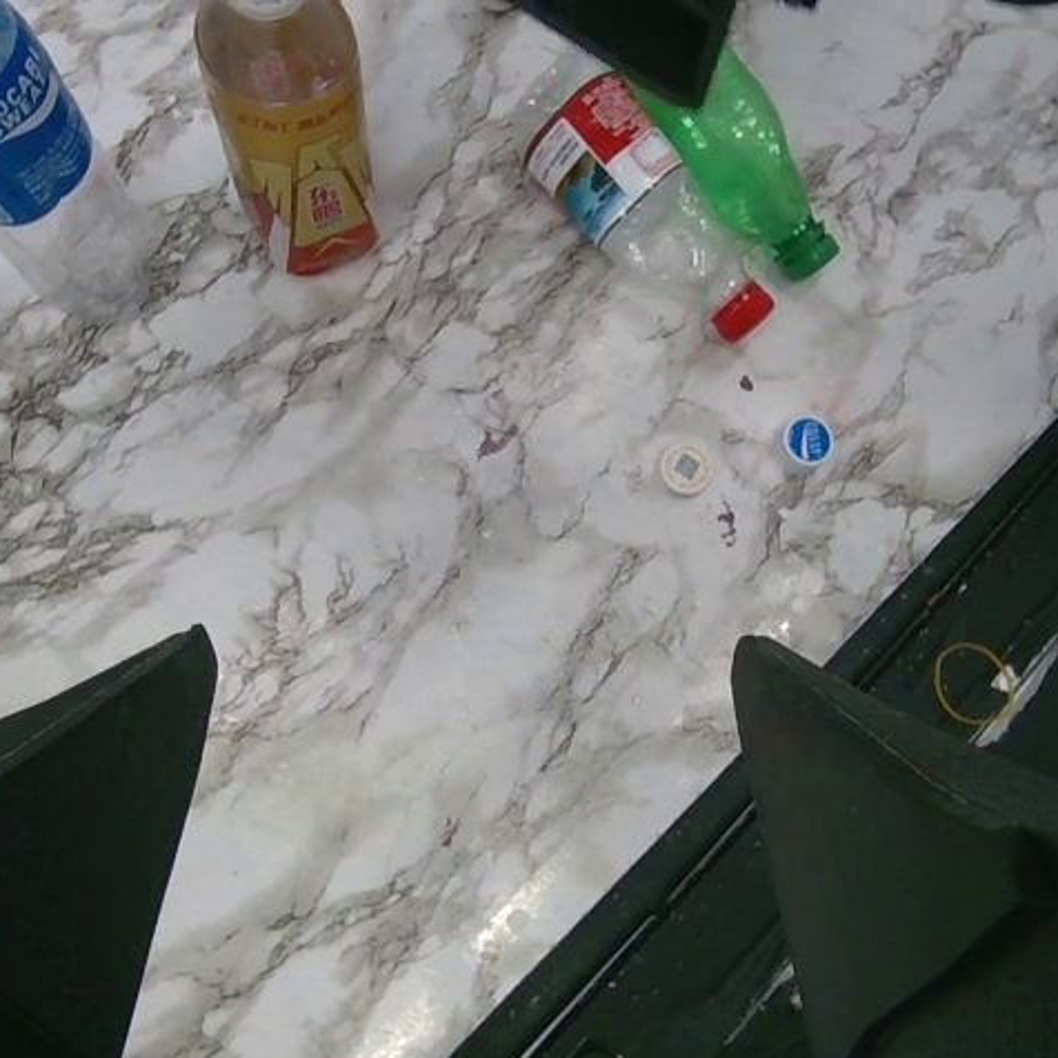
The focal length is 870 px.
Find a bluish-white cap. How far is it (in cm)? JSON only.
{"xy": [807, 438], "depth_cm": 47.5}
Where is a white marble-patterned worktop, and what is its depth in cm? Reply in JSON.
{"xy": [350, 556], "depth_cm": 45.0}
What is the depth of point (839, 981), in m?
0.103
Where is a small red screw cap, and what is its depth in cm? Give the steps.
Position in the image: (743, 310)
Opposite edges: (720, 335), (765, 290)
Span in the image = √((765 - 720)² + (335 - 290)²) = 64 px
Actual span ≈ 3.2 cm
Distance from the camera = focal length × actual span / span in the image = 870 × 3.2 / 64 = 43.5 cm
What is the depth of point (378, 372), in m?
0.469
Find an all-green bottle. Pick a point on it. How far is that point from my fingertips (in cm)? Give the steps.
Where the fingertips would meet: at (472, 655), depth ≈ 14.9 cm
All-green bottle: at (745, 134), depth ≈ 46.9 cm
Ahead = object depth - fingertip depth = 46.9 - 14.9 = 32.0 cm
Right of the fingertips ≈ 13.3 cm
Down from the fingertips ≈ -24.1 cm
Distance = √(ahead² + right² + down²) = √(32.0² + 13.3² + (-24.1)²) = 42.2 cm
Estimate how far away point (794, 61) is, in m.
0.534
